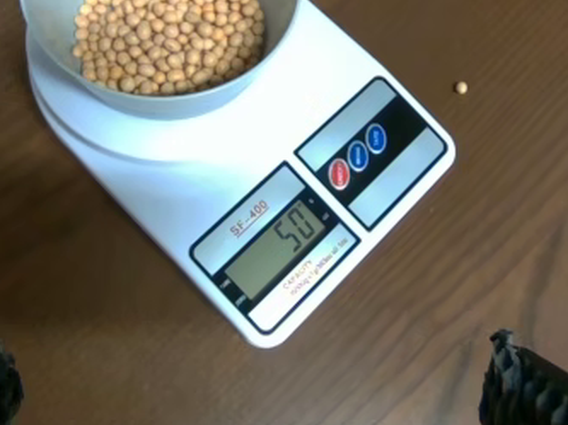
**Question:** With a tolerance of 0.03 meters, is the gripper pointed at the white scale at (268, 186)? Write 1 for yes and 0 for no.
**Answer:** 0

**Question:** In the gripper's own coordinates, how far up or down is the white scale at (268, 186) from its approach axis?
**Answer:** It's 5 centimeters down.

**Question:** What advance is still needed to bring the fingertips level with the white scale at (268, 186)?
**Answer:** It's 18 centimeters.

